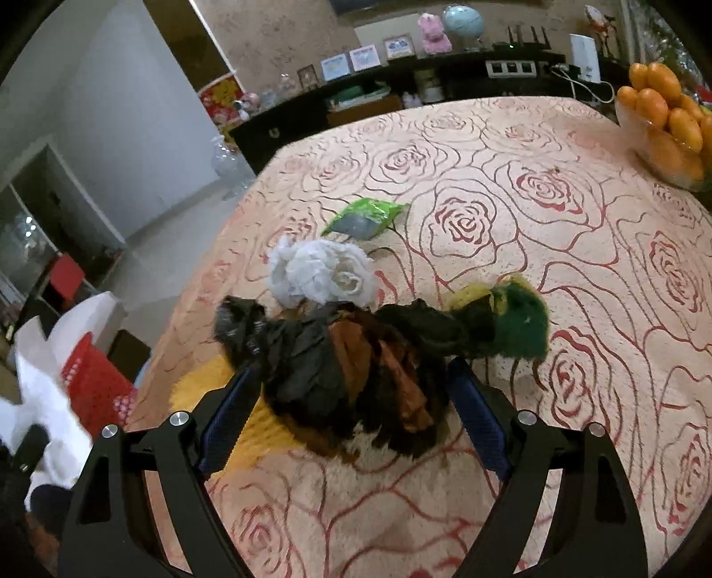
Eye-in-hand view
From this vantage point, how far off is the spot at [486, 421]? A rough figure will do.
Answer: about 7cm
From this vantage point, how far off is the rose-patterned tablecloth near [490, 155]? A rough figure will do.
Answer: about 25cm
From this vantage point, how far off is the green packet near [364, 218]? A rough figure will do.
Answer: about 21cm
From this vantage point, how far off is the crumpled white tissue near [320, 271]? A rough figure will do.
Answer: about 16cm
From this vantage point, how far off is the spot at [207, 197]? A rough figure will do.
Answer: about 204cm
